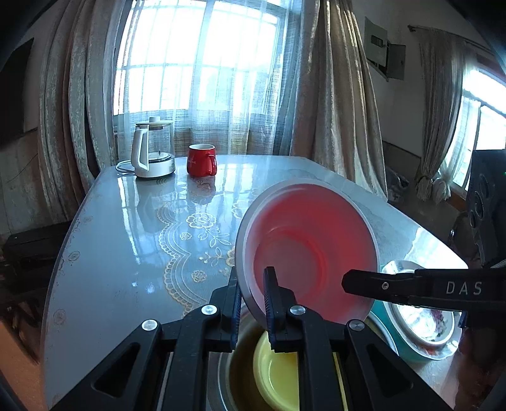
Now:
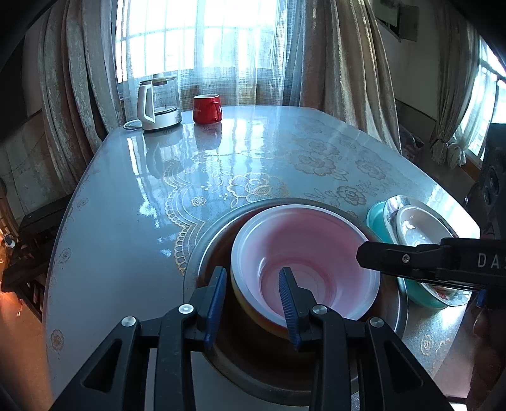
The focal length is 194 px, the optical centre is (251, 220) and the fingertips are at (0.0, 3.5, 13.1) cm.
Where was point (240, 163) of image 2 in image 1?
[228, 221]
